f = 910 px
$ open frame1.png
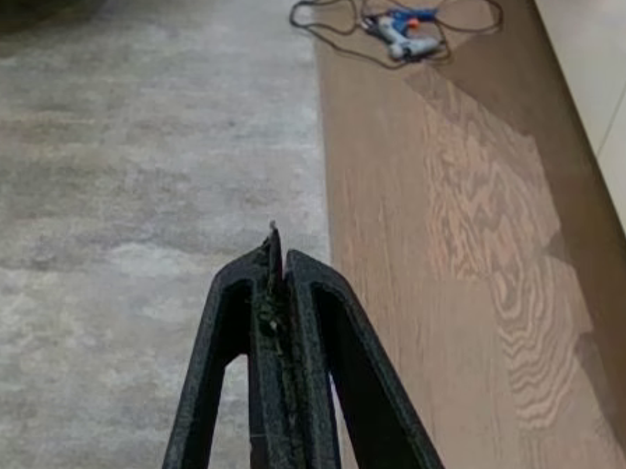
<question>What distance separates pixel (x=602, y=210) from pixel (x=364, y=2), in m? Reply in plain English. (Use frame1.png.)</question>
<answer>Taking depth into account, pixel (x=602, y=210) and pixel (x=364, y=2) are 0.79 m apart.</answer>
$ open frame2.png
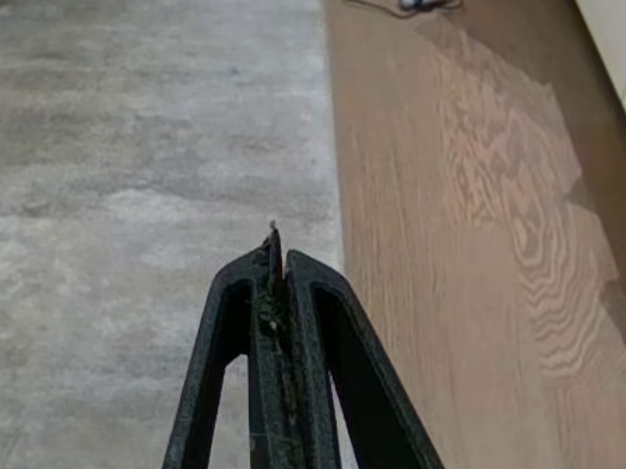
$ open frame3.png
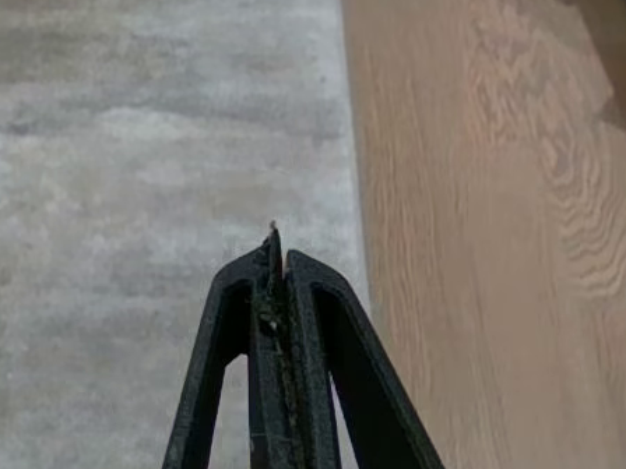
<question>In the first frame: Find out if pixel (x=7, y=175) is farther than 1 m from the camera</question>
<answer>Yep.</answer>
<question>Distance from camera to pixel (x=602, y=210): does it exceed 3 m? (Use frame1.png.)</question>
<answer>Nope.</answer>
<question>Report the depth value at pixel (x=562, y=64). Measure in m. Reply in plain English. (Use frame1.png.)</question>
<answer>Seen from the camera, pixel (x=562, y=64) lies at a depth of 1.88 m.</answer>
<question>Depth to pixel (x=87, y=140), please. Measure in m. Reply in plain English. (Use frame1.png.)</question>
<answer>The depth at pixel (x=87, y=140) is 1.76 m.</answer>
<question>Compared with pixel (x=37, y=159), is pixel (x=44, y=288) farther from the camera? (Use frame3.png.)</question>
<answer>Nope.</answer>
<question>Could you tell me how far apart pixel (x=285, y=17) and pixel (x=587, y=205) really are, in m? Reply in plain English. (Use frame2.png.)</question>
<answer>The distance from pixel (x=285, y=17) to pixel (x=587, y=205) is 0.73 m.</answer>
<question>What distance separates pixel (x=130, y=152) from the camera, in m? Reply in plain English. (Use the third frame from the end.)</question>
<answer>Pixel (x=130, y=152) appears at a camera distance of 1.74 m.</answer>
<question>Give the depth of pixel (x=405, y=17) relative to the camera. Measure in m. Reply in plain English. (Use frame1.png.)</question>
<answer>The picture puts pixel (x=405, y=17) at a depth of 2.15 m.</answer>
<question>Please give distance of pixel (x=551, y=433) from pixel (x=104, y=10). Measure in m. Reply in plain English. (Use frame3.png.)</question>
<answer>Taking depth into account, pixel (x=551, y=433) and pixel (x=104, y=10) are 1.03 m apart.</answer>
